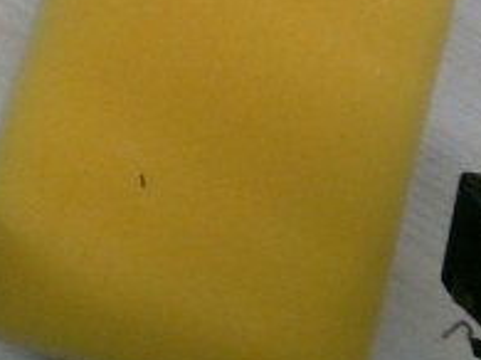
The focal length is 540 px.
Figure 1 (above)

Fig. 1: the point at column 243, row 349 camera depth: 3 inches
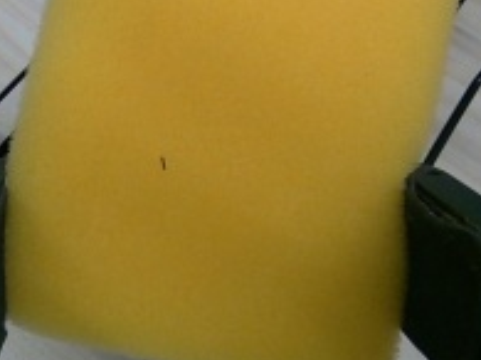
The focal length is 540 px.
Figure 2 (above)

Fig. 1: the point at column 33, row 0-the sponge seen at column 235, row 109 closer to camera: the sponge seen at column 235, row 109
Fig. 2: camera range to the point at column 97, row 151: 3 inches
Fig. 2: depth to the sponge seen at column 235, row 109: 3 inches
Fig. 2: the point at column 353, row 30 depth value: 4 inches
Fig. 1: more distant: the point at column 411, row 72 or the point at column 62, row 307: the point at column 411, row 72
